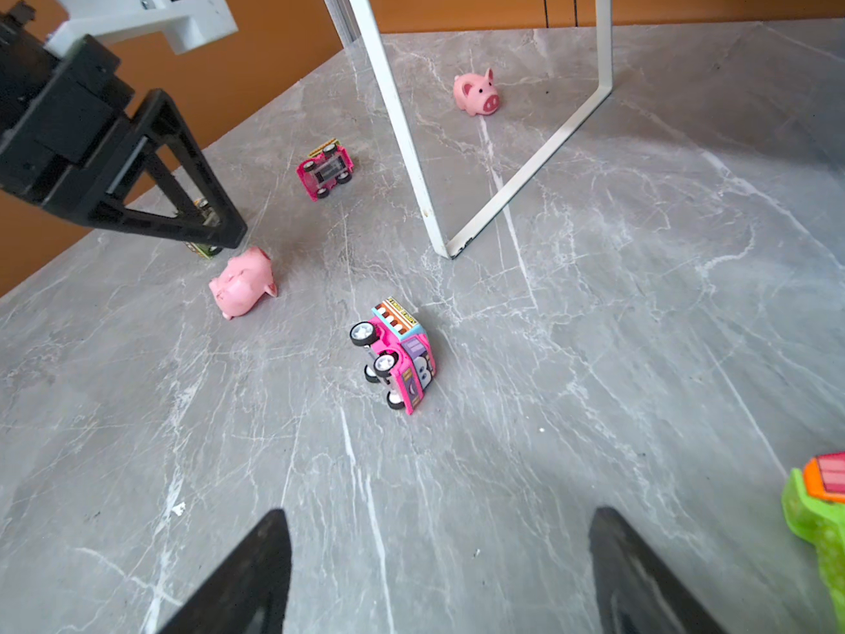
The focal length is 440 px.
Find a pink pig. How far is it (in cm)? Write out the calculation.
Location: (245, 279)
Endpoints: (215, 298), (271, 267)
Span in pixels = sqrt((271 - 215)^2 + (298 - 267)^2) = 64 px
Physical span ≈ 4.0 cm
Distance = focal length * physical span / span in pixels = 440 * 4.0 / 64 = 27.5 cm
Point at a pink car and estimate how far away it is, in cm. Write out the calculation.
Location: (392, 335)
Endpoints: (367, 321), (424, 388)
Span in pixels = sqrt((424 - 367)^2 + (388 - 321)^2) = 88 px
Physical span ≈ 4.2 cm
Distance = focal length * physical span / span in pixels = 440 * 4.2 / 88 = 21.0 cm
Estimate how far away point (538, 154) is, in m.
0.320
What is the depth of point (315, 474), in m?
0.208
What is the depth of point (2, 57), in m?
0.176
